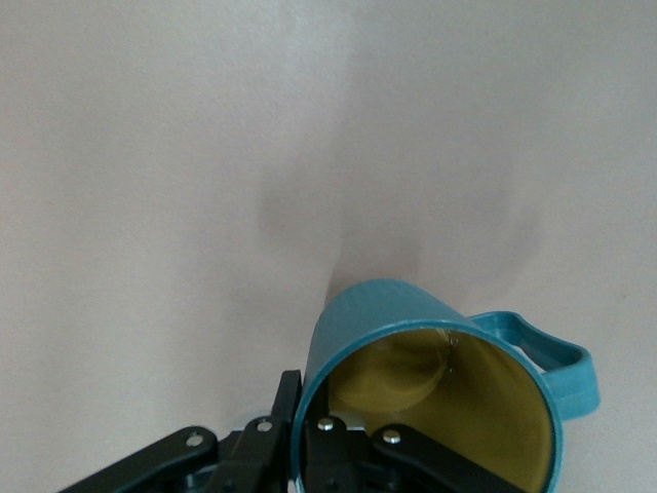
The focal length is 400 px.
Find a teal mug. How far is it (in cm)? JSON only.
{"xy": [489, 385], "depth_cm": 16.6}
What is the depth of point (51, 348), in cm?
22.6
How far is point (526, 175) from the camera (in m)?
0.220
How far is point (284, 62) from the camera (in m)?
0.203
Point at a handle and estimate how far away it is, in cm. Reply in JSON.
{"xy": [569, 377], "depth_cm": 14.1}
